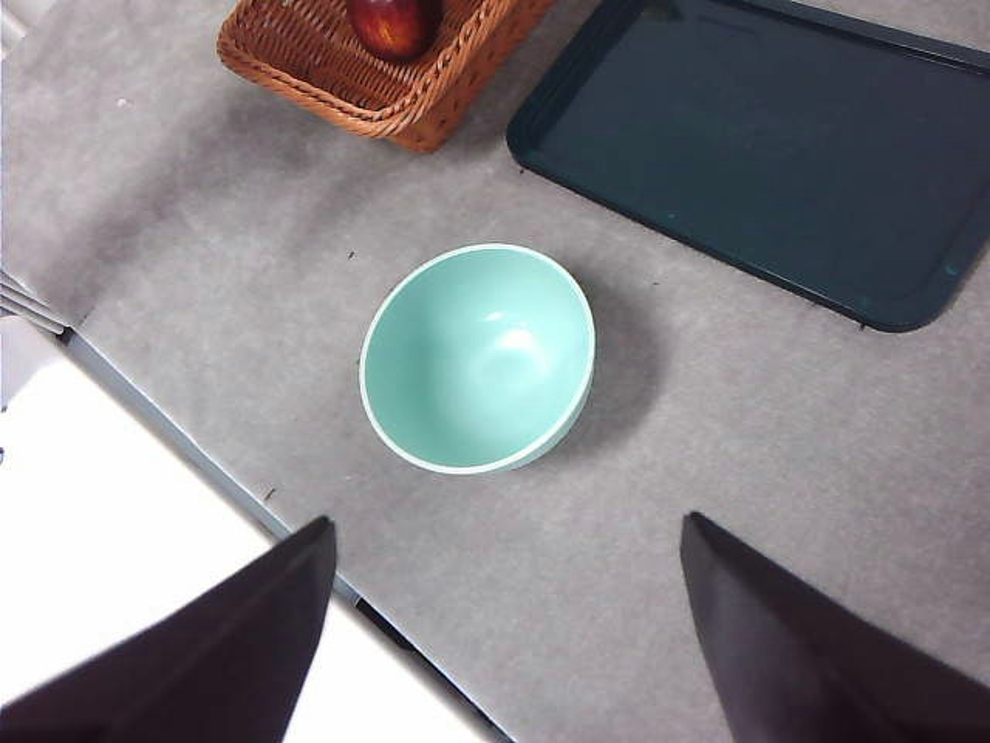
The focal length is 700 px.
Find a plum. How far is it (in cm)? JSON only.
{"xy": [392, 25], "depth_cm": 46.6}
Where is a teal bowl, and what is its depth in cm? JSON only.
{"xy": [478, 356], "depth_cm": 38.7}
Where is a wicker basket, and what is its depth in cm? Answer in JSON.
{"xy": [333, 71], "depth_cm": 50.9}
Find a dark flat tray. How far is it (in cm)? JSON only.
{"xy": [772, 141], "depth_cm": 38.8}
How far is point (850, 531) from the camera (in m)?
0.31
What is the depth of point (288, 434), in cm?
41.9
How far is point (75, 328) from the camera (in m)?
0.51
